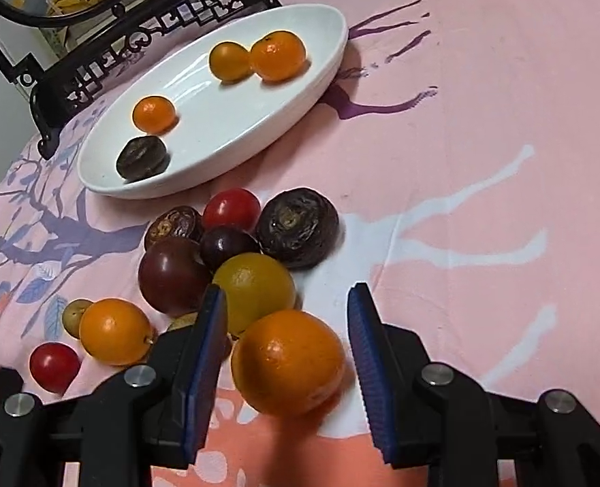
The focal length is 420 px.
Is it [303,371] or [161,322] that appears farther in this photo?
[161,322]

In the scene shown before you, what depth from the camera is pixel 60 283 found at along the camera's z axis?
28.4cm

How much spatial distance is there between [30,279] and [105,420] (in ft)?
1.012

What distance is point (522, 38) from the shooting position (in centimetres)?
23.4

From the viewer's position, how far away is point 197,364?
8.7 centimetres

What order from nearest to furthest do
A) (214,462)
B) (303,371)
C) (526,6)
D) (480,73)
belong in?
(303,371) → (214,462) → (480,73) → (526,6)

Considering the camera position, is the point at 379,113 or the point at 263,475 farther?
the point at 379,113

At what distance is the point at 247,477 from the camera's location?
0.145 m

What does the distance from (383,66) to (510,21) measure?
10.8 centimetres

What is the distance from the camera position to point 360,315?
0.106m

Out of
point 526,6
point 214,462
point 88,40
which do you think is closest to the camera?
point 214,462

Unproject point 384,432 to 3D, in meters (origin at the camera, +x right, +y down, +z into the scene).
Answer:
(0.016, 0.036, 0.072)

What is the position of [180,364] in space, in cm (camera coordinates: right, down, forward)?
(-2.6, 2.7, 8.7)

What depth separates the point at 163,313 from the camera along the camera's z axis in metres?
0.207

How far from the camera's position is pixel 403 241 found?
0.611ft

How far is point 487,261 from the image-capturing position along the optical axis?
16.1 cm

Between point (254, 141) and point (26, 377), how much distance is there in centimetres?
22.5

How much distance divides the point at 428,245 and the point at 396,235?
0.055 feet

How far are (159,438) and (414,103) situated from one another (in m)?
0.235

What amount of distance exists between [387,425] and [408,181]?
15.6 centimetres

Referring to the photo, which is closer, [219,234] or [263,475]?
[263,475]

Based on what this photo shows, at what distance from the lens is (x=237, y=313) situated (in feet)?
0.558

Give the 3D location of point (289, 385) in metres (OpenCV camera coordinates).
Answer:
(-0.003, 0.047, 0.134)
